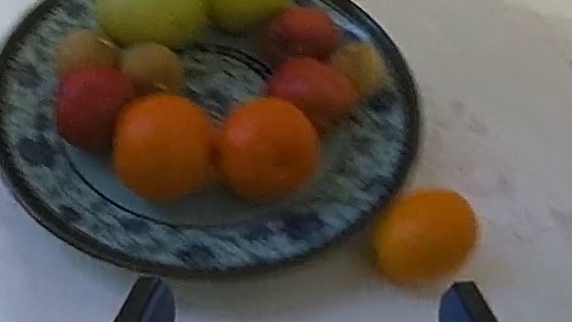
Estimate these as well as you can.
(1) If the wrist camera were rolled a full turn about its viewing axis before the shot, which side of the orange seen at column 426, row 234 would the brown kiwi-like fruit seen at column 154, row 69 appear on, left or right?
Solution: Left.
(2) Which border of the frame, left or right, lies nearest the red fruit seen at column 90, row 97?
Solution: Left.
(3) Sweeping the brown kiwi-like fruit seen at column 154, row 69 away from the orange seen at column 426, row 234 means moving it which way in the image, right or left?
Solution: Left.
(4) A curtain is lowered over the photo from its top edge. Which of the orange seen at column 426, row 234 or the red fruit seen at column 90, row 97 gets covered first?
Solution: The red fruit.
